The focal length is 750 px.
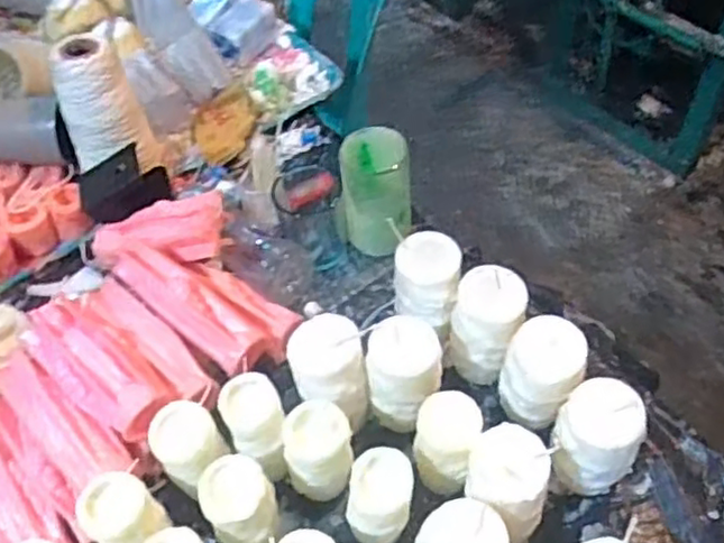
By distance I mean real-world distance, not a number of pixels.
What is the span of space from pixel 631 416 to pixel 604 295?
1068 mm

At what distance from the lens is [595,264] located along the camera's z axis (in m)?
1.64

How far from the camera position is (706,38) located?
1.47 meters

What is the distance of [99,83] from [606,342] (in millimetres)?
772

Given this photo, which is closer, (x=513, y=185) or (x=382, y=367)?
(x=382, y=367)

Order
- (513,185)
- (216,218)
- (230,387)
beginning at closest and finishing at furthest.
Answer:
1. (230,387)
2. (216,218)
3. (513,185)

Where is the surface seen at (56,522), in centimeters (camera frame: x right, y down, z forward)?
(-25.6, 21.0, 62.8)

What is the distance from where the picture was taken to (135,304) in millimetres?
699

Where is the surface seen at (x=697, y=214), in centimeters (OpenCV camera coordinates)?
(74.9, -12.6, 167.1)

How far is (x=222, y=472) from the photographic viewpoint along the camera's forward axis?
0.56m

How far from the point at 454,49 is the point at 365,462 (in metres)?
1.72

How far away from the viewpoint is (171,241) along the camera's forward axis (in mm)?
758

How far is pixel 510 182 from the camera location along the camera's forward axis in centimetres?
175.2

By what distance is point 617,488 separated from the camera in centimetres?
64.8

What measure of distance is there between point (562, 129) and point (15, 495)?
61.94 inches

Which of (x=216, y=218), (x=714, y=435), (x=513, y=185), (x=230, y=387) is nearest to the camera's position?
(x=230, y=387)

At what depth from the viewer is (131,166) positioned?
797mm

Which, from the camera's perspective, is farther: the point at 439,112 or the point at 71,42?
the point at 439,112

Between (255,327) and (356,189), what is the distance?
0.17m

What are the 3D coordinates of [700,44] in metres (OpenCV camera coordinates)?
(0.670, -0.449, 1.480)

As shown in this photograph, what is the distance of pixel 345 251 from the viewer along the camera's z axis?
0.82m

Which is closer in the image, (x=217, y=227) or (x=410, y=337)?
(x=410, y=337)

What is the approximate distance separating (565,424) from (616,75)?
1.48 metres
